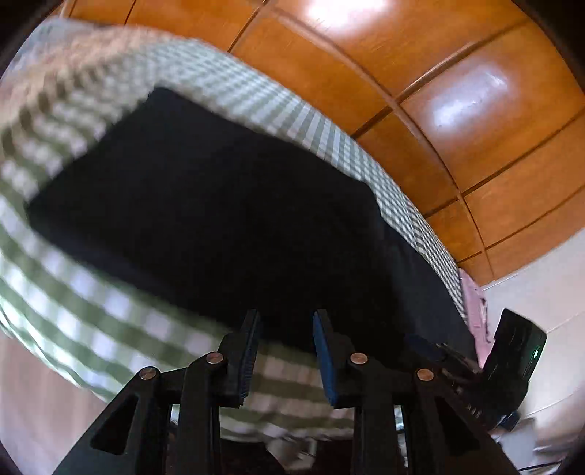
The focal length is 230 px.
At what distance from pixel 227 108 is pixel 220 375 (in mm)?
313

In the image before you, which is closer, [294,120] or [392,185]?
[294,120]

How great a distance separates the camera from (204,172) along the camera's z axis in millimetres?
185

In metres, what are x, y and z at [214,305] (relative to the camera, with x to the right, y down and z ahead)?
(-0.054, 0.038, 0.149)

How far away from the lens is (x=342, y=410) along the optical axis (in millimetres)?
171

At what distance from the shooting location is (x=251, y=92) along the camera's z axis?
313mm

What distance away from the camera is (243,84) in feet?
1.02

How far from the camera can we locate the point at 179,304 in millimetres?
134

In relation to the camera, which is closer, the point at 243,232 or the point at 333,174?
the point at 243,232

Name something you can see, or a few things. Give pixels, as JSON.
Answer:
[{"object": "green-and-white checked bedspread", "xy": [91, 310]}]

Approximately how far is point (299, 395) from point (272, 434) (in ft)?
0.13

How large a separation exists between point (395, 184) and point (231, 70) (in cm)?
50.8

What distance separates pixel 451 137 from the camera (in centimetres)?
43.6

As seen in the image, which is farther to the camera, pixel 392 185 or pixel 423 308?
pixel 392 185

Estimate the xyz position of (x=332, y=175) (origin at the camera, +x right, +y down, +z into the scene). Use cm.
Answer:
(6.0, -10.8, 30.2)

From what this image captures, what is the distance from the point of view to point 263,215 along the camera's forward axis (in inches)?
8.17

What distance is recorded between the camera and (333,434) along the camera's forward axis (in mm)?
156

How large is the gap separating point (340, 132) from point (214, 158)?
38.4cm
